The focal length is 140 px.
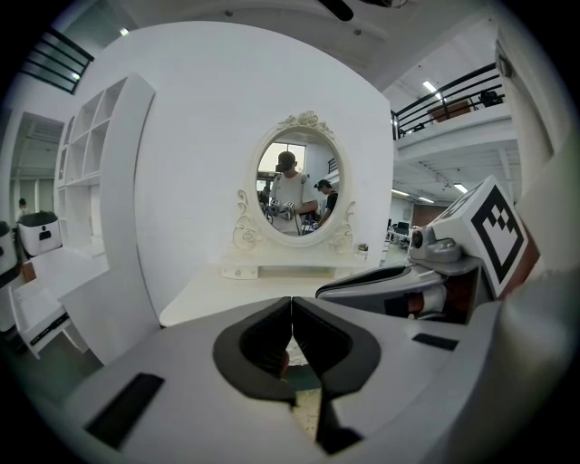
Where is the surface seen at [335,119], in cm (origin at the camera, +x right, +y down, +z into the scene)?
(24.6, -62.9, 61.0)

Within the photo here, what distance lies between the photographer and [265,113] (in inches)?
22.09

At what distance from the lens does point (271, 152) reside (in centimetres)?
61.9

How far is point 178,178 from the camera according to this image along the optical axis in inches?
23.12

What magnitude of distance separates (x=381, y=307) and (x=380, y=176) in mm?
922

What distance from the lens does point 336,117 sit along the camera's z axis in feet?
1.994

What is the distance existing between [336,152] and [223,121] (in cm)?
62.0

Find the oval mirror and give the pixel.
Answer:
(294,182)

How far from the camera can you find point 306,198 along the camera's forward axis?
69.4 cm

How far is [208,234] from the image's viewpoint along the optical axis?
0.659 m

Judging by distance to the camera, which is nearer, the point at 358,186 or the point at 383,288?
the point at 383,288

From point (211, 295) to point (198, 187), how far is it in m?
0.533

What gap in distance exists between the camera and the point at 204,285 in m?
0.499

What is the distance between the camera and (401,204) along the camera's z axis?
4541mm

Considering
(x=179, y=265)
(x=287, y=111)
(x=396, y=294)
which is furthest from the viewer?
(x=179, y=265)

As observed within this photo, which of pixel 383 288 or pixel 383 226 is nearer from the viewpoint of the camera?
pixel 383 288

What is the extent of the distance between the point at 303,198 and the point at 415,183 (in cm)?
504.3

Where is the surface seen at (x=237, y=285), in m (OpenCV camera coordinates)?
(-0.233, 0.231, 0.550)
